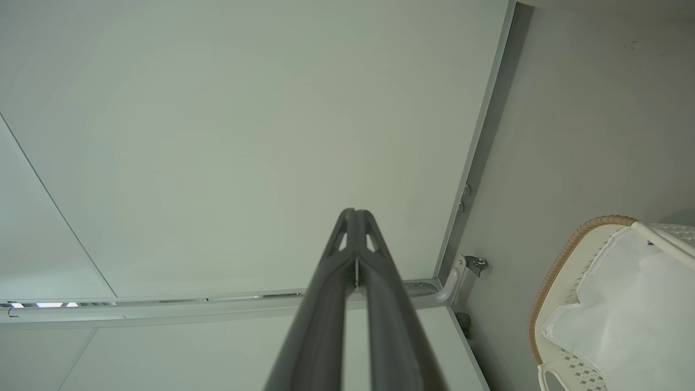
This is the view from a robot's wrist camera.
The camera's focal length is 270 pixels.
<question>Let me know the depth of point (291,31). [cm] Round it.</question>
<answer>Roughly 56 centimetres</answer>
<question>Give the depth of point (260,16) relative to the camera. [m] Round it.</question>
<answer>Roughly 0.54 metres</answer>
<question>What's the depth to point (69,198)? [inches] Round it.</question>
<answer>Roughly 27 inches</answer>
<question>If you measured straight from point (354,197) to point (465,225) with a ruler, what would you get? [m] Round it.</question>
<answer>Roughly 0.42 metres</answer>
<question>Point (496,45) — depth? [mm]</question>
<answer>Roughly 603 millimetres</answer>
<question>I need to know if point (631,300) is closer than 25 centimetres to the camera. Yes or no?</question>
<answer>No</answer>
